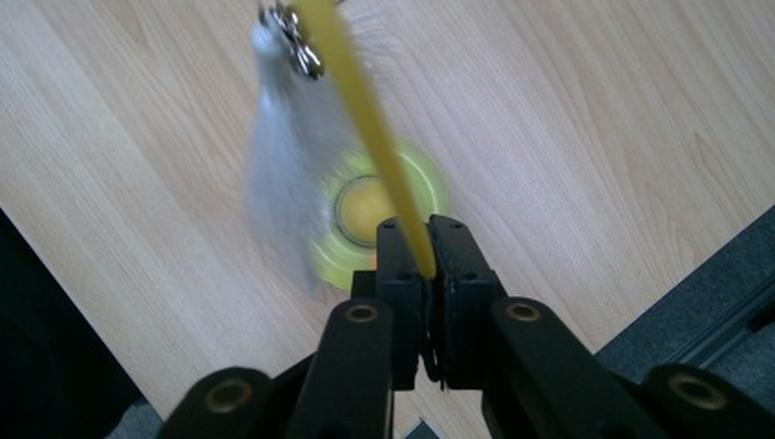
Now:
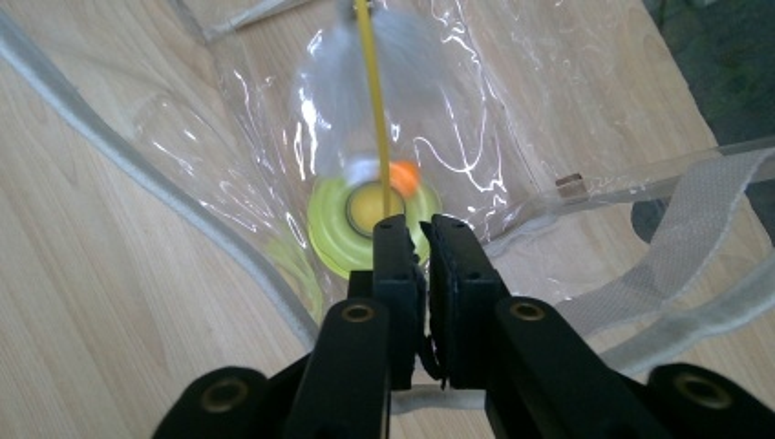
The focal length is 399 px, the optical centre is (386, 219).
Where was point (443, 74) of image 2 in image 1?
out of view
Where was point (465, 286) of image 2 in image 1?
on the gripper
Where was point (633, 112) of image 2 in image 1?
out of view
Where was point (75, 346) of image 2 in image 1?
[43, 33]
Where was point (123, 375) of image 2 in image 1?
[105, 64]
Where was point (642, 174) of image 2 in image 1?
out of view
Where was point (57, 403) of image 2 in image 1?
[34, 97]
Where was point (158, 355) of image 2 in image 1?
[141, 39]
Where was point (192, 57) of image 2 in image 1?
out of view
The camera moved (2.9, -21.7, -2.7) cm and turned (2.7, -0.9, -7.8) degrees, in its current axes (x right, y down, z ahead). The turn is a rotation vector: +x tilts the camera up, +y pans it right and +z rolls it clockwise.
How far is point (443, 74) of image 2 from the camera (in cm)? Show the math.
Same point in image 1: out of view, so can't triangulate
Estimated depth ≈ 31.6 cm
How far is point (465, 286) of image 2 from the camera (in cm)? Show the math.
Same point in image 1: it moves with the camera, so can't triangulate
Estimated depth ≈ 7.7 cm
